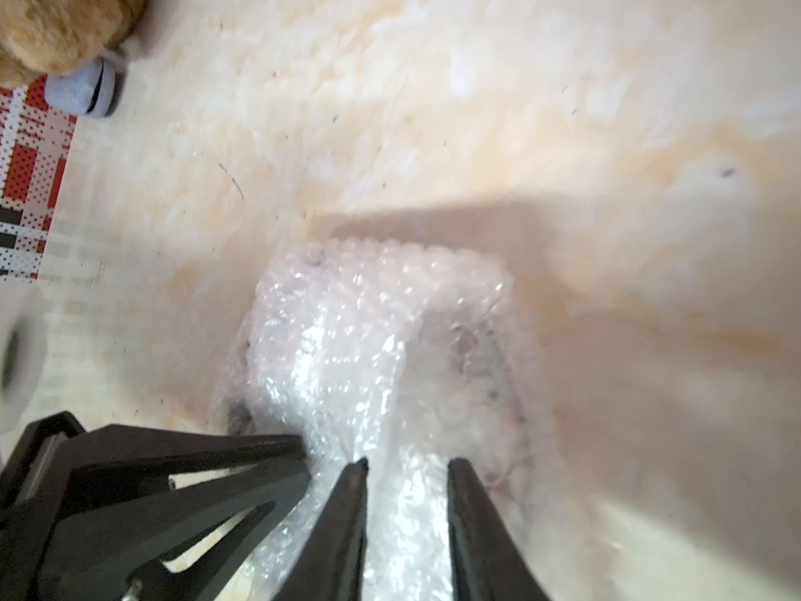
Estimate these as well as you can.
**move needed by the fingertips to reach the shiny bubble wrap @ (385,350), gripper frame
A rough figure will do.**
0.01 m to the left / 0.02 m up / 0.04 m forward

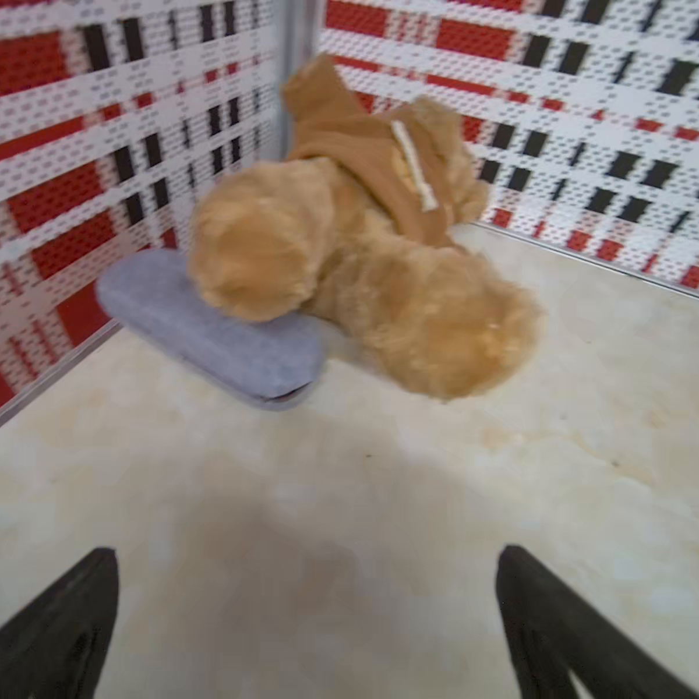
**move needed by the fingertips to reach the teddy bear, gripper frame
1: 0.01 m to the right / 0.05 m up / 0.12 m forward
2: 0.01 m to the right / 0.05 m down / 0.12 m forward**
1: 0.01 m to the right / 0.05 m up / 0.12 m forward

